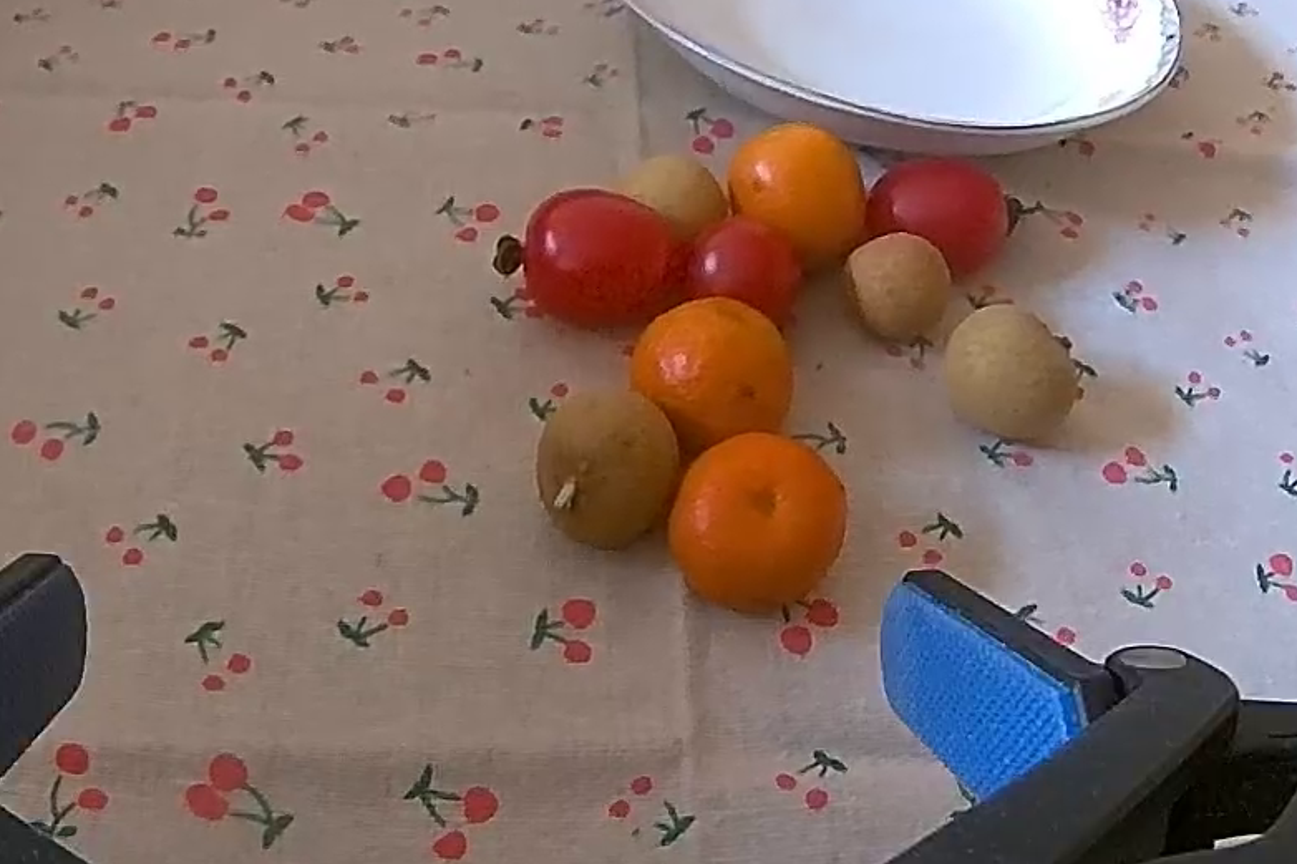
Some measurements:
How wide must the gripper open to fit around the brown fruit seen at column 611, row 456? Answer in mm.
Something like 27 millimeters.
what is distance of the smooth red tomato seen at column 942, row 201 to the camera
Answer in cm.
28.8 centimeters, roughly.
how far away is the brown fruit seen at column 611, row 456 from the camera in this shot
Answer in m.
It's 0.230 meters away.
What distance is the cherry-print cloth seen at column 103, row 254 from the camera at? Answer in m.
It's roughly 0.294 meters from the lens.
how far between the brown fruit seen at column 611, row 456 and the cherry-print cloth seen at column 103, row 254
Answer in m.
My estimate is 0.140 meters.
